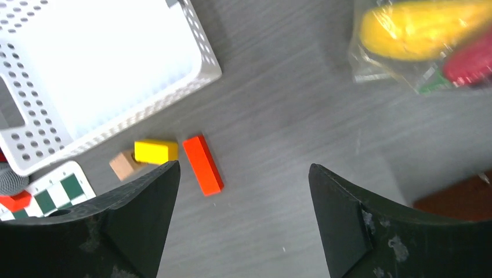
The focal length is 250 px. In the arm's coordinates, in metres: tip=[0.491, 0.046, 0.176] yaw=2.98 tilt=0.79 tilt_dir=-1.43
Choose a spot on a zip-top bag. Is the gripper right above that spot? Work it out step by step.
Zip-top bag: at (418, 40)
Spot straight below the gripper: (283, 136)
Gap right in the picture ≈ 0.116 m
Gap up in the picture ≈ 0.089 m
Picture right, in the arm's axes = (cos(yaw), sin(yaw)) = (cos(2.98), sin(2.98)) = (-0.987, 0.161)
Picture up, in the arm's axes = (-sin(yaw), cos(yaw)) = (-0.161, -0.987)
Move = gap right × picture right + gap up × picture up = 0.116 × (-0.987, 0.161) + 0.089 × (-0.161, -0.987) = (-0.129, -0.069) m
New position = tip + move = (0.491, 0.046) + (-0.129, -0.069) = (0.362, -0.023) m
Distance to move = √((-0.129)² + (-0.069)²) = 0.146 m
Lined up (within 0.02 m)? 0.146 ≥ 0.02, so no
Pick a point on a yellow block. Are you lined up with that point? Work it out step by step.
Yellow block: at (155, 152)
Spot straight below the gripper: (283, 136)
Gap right in the picture ≈ -0.158 m
Gap up in the picture ≈ -0.023 m
Picture right, in the arm's axes = (cos(yaw), sin(yaw)) = (cos(2.98), sin(2.98)) = (-0.987, 0.161)
Picture up, in the arm's axes = (-sin(yaw), cos(yaw)) = (-0.161, -0.987)
Move = gap right × picture right + gap up × picture up = -0.158 × (-0.987, 0.161) + (-0.023) × (-0.161, -0.987) = (0.160, -0.003) m
New position = tip + move = (0.491, 0.046) + (0.160, -0.003) = (0.651, 0.043) m
Distance to move = √(0.160² + (-0.003)²) = 0.160 m
Lined up (within 0.02 m)? 0.160 ≥ 0.02, so no
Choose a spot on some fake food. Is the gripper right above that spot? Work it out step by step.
Fake food: at (423, 26)
Spot straight below the gripper: (283, 136)
Gap right in the picture ≈ 0.118 m
Gap up in the picture ≈ 0.099 m
Picture right, in the arm's axes = (cos(yaw), sin(yaw)) = (cos(2.98), sin(2.98)) = (-0.987, 0.161)
Picture up, in the arm's axes = (-sin(yaw), cos(yaw)) = (-0.161, -0.987)
Move = gap right × picture right + gap up × picture up = 0.118 × (-0.987, 0.161) + 0.099 × (-0.161, -0.987) = (-0.132, -0.079) m
New position = tip + move = (0.491, 0.046) + (-0.132, -0.079) = (0.359, -0.033) m
Distance to move = √((-0.132)² + (-0.079)²) = 0.154 m
Lined up (within 0.02 m)? 0.154 ≥ 0.02, so no
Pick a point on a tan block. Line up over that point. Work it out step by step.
Tan block: at (123, 165)
Spot straight below the gripper: (283, 136)
Gap right in the picture ≈ -0.206 m
Gap up in the picture ≈ -0.044 m
Picture right, in the arm's axes = (cos(yaw), sin(yaw)) = (cos(2.98), sin(2.98)) = (-0.987, 0.161)
Picture up, in the arm's axes = (-sin(yaw), cos(yaw)) = (-0.161, -0.987)
Move = gap right × picture right + gap up × picture up = -0.206 × (-0.987, 0.161) + (-0.044) × (-0.161, -0.987) = (0.210, 0.010) m
New position = tip + move = (0.491, 0.046) + (0.210, 0.010) = (0.701, 0.056) m
Distance to move = √(0.210² + 0.010²) = 0.210 m
Already lined up (within 0.02 m)? 0.210 ≥ 0.02, so no
